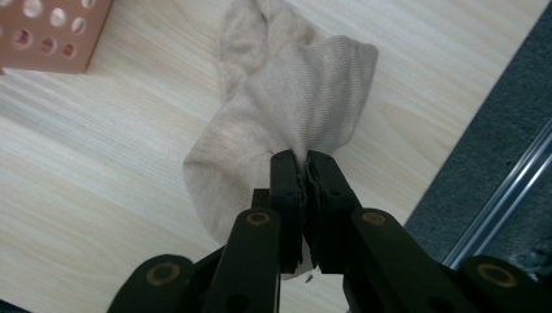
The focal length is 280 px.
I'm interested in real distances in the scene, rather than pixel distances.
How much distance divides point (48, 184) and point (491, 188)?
1095 mm

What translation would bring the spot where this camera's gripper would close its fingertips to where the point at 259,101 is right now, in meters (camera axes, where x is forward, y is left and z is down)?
(0.024, 0.016, -0.033)

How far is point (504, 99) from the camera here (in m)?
0.834

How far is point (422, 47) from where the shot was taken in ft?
0.588

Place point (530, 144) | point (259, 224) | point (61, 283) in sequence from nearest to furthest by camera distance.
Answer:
point (259, 224) → point (61, 283) → point (530, 144)

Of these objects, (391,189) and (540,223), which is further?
(540,223)

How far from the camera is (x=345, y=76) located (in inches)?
5.22

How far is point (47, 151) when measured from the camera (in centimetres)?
18.9

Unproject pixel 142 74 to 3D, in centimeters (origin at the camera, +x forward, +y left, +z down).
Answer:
(18.0, 8.5, -5.2)

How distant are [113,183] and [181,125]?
2.47 inches

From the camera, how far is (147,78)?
0.181m

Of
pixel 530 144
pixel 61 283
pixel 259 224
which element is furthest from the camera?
pixel 530 144

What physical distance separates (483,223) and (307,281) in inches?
38.48

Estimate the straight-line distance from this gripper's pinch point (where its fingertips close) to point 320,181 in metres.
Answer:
0.025

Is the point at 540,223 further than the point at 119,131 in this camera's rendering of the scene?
Yes

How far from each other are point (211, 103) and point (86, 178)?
3.97 inches

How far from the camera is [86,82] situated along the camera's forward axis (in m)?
0.181

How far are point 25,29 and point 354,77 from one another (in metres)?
0.150

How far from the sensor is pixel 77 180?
19.3cm

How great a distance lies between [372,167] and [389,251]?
14.0 cm

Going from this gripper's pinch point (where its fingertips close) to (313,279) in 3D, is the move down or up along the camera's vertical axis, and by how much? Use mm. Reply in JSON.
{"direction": "down", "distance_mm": 84}

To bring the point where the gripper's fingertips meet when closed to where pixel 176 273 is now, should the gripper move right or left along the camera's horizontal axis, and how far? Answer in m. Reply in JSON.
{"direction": "left", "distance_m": 0.029}

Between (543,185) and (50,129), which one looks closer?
(50,129)

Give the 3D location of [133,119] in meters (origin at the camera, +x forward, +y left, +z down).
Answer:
(0.185, 0.093, -0.024)

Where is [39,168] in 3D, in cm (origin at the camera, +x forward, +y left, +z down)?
(19.1, 16.0, 0.9)

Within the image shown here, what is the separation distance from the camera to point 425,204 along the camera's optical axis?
90.4 centimetres

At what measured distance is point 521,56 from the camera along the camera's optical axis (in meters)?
0.810
